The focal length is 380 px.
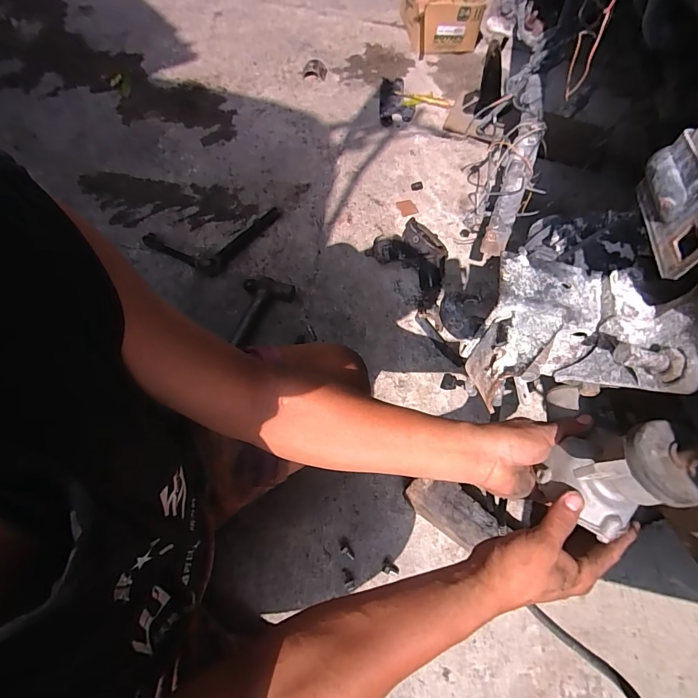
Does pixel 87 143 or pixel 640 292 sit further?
pixel 87 143

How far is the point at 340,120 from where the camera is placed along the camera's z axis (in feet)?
3.912

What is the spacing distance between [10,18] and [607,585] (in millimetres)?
2348

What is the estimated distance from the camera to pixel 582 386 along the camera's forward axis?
1.272ft

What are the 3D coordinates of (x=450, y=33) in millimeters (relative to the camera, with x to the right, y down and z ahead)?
(363, -1128, 1345)

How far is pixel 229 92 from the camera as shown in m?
1.219

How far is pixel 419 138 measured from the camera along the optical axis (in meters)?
1.141

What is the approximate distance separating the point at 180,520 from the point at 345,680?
193mm

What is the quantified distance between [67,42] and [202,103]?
590 millimetres

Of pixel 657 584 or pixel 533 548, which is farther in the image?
pixel 657 584

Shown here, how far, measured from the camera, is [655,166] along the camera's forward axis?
0.784 ft

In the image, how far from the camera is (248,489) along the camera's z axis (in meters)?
0.487

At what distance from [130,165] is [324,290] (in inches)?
26.71

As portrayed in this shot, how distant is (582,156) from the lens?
4.272 feet

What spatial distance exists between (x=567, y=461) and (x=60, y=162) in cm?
133.4

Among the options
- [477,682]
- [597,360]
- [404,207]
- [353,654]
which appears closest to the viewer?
[353,654]

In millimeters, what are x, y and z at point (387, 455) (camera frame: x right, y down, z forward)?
(39, 108, 383)

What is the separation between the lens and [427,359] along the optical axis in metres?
0.831

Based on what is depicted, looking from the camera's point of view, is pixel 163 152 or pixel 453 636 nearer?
pixel 453 636

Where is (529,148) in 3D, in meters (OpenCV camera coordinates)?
(0.316, -0.350, 0.658)

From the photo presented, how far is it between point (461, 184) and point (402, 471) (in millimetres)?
946

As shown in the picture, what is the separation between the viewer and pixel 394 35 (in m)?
1.445

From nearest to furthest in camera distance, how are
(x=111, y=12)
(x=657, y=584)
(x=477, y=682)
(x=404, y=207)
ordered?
(x=477, y=682)
(x=657, y=584)
(x=404, y=207)
(x=111, y=12)
